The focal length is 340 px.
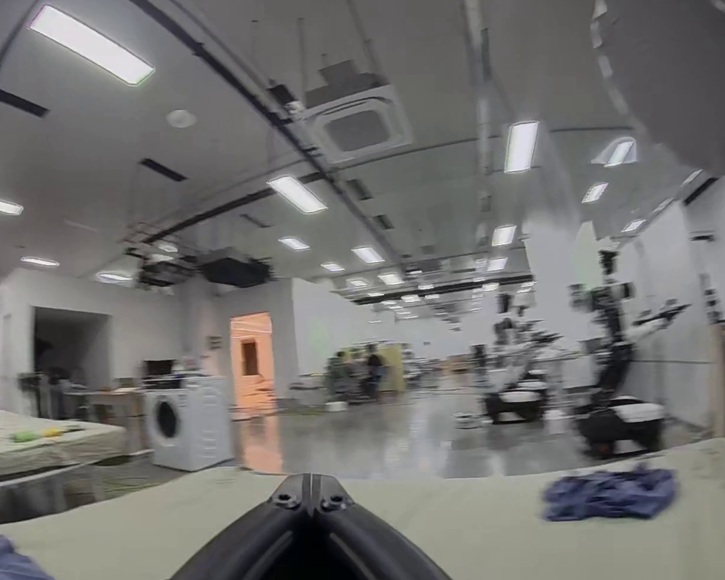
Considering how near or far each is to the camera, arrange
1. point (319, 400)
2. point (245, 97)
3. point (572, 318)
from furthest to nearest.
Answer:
point (319, 400) > point (572, 318) > point (245, 97)

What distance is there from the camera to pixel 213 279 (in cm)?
744.5

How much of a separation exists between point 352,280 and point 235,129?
15.655 feet

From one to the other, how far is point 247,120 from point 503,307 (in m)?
4.981

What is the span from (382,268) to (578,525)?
8.346 metres

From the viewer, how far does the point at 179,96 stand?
4.273 meters

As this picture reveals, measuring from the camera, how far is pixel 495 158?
6821mm

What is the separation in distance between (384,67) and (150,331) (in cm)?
731.9

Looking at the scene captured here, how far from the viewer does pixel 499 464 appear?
228.9 cm

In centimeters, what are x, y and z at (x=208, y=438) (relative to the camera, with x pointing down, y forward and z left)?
(130.0, 256.0, 135.6)

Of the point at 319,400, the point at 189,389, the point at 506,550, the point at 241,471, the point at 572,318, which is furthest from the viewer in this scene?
the point at 319,400

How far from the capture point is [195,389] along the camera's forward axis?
255.9 cm

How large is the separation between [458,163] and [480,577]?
779.2 cm

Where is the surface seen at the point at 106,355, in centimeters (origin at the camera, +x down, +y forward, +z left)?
(125.7, 573.4, 548.7)

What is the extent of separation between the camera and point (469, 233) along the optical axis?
8.933 m

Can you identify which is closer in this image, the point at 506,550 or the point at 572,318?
the point at 506,550

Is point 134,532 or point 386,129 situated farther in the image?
point 386,129

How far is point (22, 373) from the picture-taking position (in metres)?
3.810

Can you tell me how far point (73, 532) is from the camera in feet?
1.402

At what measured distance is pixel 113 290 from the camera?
6.181 meters

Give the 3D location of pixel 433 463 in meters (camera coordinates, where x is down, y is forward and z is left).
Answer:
(1.430, 2.554, -0.641)

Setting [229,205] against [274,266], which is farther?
[274,266]

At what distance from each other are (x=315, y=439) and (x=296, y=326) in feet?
12.175
